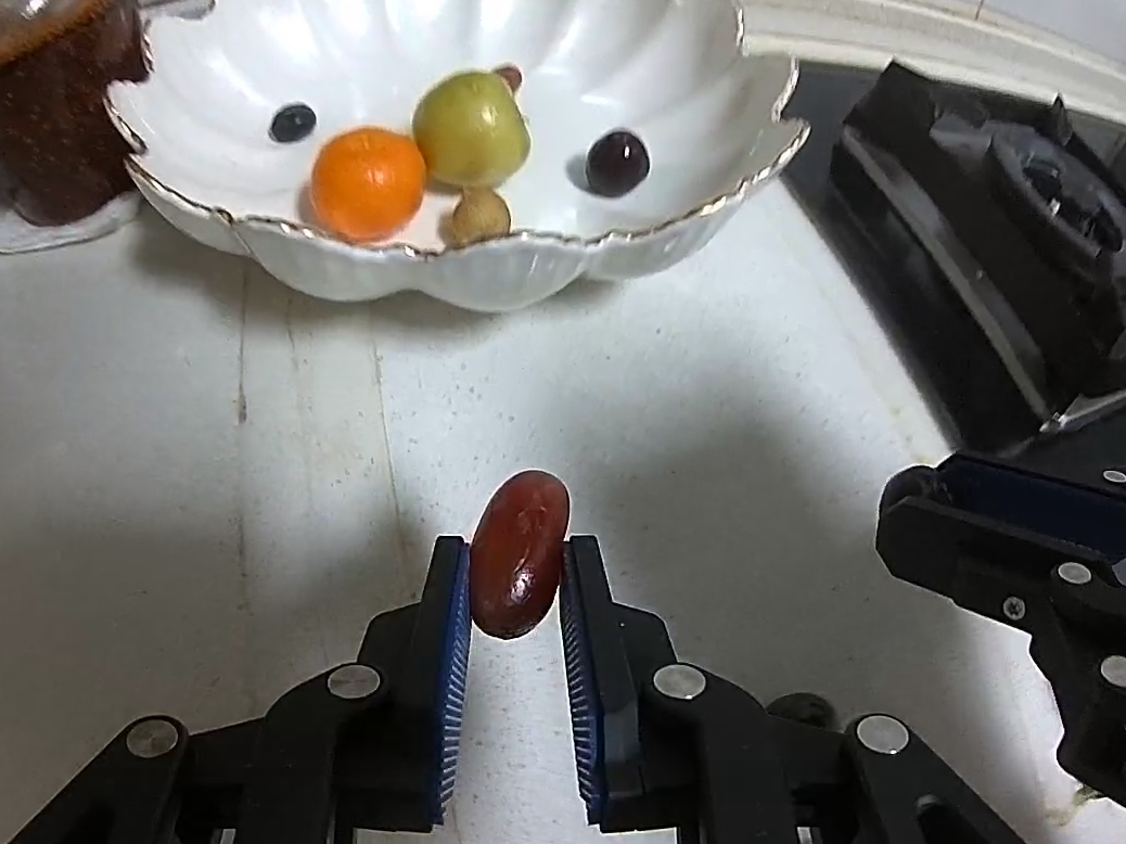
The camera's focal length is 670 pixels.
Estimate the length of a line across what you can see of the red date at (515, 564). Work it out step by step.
Physical size ~ 3.2 cm
Endpoints: (507, 639), (527, 470)
Size in pixels = sqrt((527 - 507)**2 + (639 - 470)**2) = 170 px
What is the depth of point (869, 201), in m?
0.298
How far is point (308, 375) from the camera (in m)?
0.223
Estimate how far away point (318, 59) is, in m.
0.308
